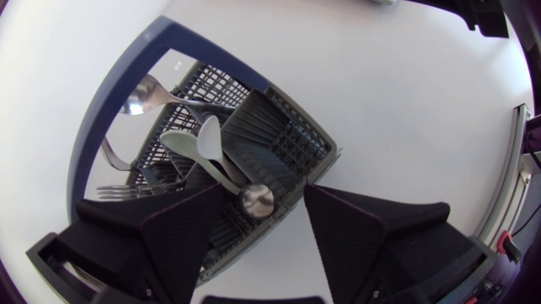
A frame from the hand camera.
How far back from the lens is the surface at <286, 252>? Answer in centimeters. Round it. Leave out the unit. 22
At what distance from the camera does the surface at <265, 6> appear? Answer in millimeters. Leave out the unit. 298
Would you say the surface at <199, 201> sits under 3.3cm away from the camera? Nope
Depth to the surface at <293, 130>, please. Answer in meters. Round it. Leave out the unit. 0.23
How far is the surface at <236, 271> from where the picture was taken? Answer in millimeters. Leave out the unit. 247
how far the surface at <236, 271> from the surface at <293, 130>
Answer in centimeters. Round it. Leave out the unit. 23
